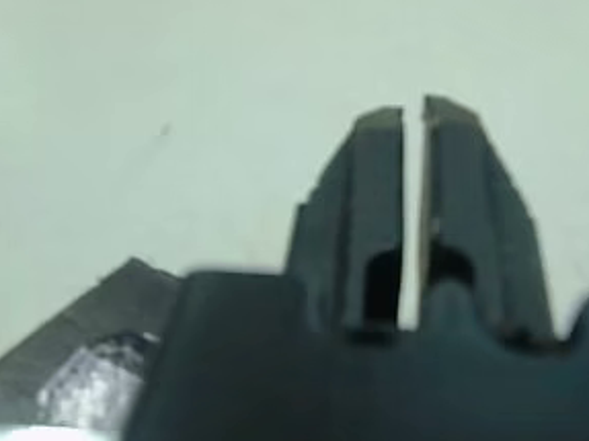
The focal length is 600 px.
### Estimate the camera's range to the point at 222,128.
24.6 cm

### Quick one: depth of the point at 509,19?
34.7 cm

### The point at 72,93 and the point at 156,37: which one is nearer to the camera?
the point at 72,93

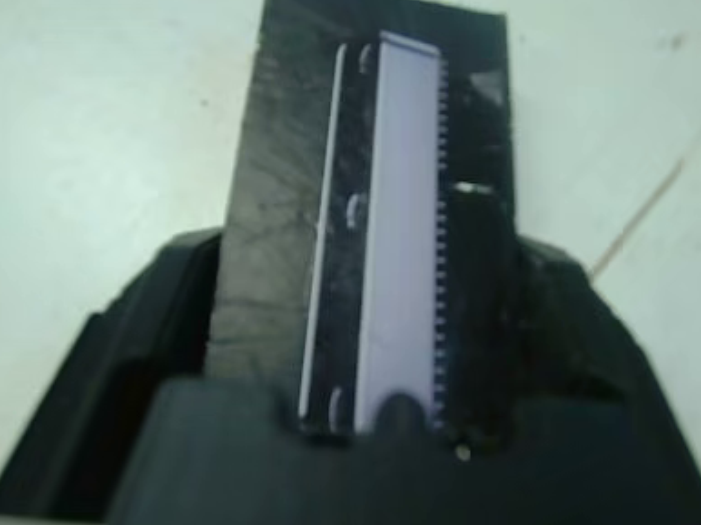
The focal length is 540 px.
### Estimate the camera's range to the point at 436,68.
11.0 cm

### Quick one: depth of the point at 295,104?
10.4 cm

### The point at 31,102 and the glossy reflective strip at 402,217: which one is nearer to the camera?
the glossy reflective strip at 402,217

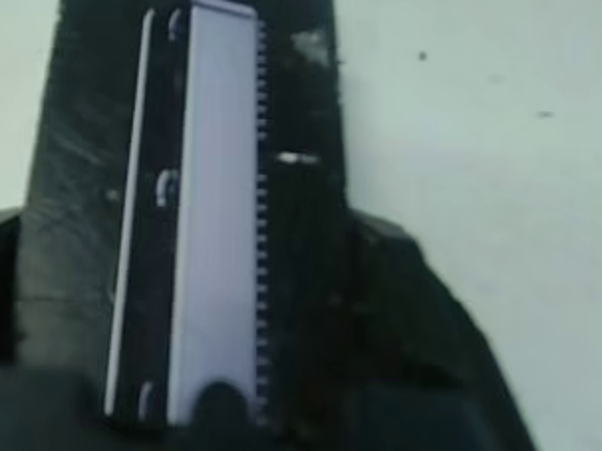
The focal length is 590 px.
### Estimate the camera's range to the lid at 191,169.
9.4 cm

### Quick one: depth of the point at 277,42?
11.0 cm

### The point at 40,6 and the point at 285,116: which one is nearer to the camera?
the point at 285,116

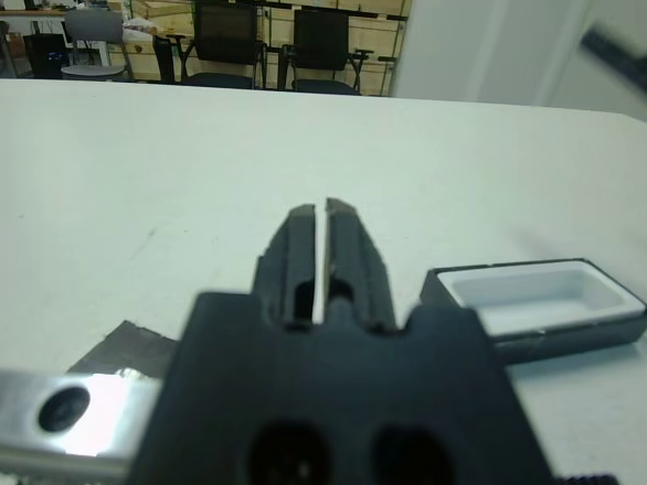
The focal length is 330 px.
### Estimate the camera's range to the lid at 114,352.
11.5 cm

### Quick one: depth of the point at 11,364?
13.2 cm

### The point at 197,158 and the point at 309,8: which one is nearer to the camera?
the point at 197,158

